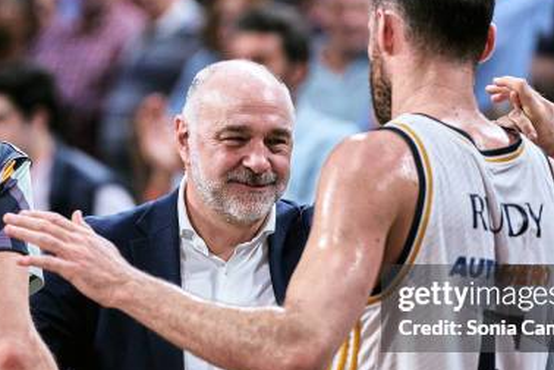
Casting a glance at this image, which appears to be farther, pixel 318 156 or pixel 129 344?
pixel 318 156

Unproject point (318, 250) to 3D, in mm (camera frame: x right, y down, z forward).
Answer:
(96, 151, 7041)

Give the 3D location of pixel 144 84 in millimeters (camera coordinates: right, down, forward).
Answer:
(-890, -674, 20498)

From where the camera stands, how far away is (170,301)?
7.10m

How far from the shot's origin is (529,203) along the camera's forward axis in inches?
306

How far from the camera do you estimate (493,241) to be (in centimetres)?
758

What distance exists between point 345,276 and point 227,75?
248 cm

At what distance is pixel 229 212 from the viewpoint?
902cm

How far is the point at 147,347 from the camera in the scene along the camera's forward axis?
880 centimetres

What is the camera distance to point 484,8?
774 cm

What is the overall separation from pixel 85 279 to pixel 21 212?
1.24ft

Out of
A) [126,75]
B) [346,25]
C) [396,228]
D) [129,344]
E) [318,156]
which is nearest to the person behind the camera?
[396,228]

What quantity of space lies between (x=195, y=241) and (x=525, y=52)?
917cm

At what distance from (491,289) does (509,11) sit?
11.0m

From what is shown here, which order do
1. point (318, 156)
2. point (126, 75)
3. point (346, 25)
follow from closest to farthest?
point (318, 156) → point (346, 25) → point (126, 75)

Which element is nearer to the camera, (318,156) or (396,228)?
(396,228)

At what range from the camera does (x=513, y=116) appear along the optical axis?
8536 mm

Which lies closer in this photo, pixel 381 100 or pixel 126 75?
pixel 381 100

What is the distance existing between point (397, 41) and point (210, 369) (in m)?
1.49

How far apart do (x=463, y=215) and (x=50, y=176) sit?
889 centimetres

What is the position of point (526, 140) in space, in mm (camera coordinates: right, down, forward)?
(654, -117, 7985)

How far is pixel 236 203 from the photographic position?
9009mm

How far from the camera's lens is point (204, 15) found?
21170 mm
